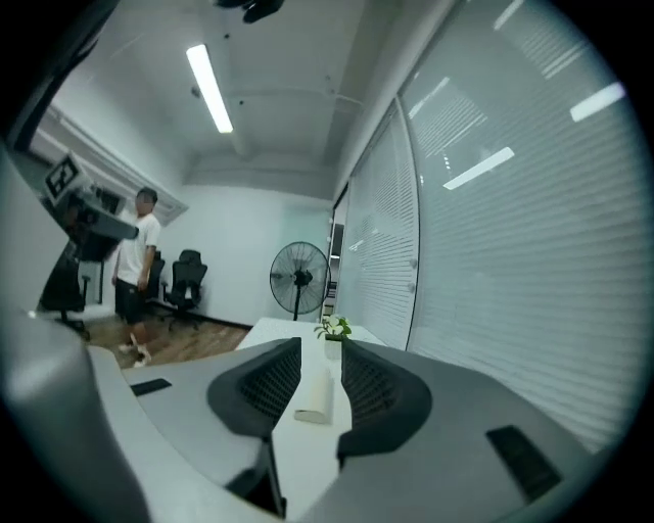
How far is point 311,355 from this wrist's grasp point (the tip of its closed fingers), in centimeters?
46.1

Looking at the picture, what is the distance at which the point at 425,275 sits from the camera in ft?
1.698

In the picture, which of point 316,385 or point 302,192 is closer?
point 316,385

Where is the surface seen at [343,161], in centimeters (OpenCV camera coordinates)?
(28.3, -157.1, 216.5)

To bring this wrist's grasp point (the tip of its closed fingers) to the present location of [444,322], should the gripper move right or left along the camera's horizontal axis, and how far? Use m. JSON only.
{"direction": "right", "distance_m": 0.381}

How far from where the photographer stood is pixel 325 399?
0.898 feet

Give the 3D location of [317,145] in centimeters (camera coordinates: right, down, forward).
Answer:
(-14.9, -203.7, 232.1)

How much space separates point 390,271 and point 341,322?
0.404 m

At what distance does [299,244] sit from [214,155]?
3.085 m

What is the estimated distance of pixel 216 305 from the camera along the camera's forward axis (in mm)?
2250

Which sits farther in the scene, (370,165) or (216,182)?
(216,182)

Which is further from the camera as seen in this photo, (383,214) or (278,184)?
(278,184)

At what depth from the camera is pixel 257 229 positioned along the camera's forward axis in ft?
8.023

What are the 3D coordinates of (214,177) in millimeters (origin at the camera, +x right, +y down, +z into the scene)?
(-2211, -1676, 2429)

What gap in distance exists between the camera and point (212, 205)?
7.775 ft

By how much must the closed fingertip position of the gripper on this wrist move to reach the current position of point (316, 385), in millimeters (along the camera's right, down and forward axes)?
(-17, 257, 218)

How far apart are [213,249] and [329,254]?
202.5 centimetres

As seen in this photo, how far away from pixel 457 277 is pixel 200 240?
3.270m

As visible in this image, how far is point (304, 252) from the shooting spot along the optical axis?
1.655 meters

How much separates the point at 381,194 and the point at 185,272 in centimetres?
253.1

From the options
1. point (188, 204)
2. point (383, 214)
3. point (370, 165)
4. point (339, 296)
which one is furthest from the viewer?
point (188, 204)

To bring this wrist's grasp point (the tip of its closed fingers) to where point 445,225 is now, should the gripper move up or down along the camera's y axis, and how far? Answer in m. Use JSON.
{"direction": "up", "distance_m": 0.180}

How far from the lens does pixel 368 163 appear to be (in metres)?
1.255

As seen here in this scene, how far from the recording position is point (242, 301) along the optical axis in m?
2.313

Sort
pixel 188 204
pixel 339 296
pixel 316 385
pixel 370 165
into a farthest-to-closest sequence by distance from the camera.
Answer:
1. pixel 188 204
2. pixel 339 296
3. pixel 370 165
4. pixel 316 385

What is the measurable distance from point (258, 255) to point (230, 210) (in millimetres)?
996

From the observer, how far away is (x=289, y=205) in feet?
8.431
